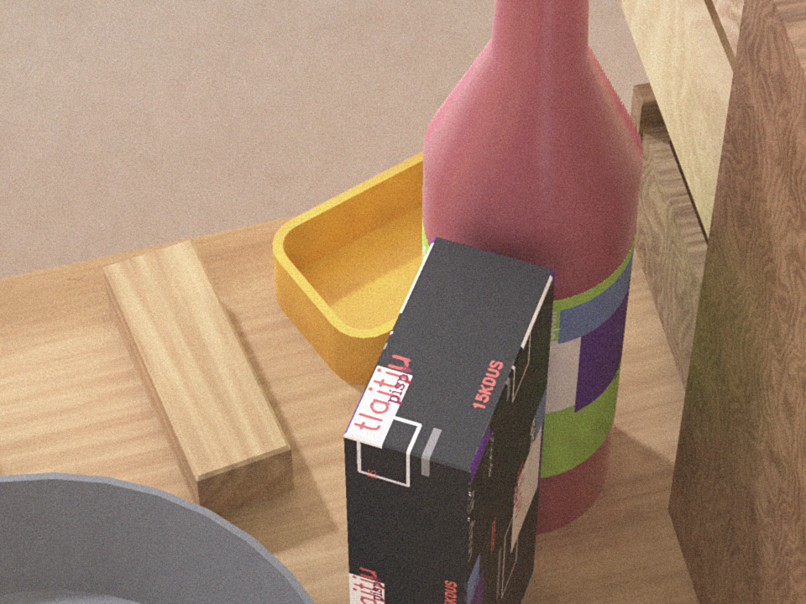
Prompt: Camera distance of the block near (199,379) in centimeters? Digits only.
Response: 98.2

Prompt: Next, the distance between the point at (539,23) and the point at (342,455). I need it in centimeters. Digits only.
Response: 27.3

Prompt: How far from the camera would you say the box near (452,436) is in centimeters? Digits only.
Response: 77.1

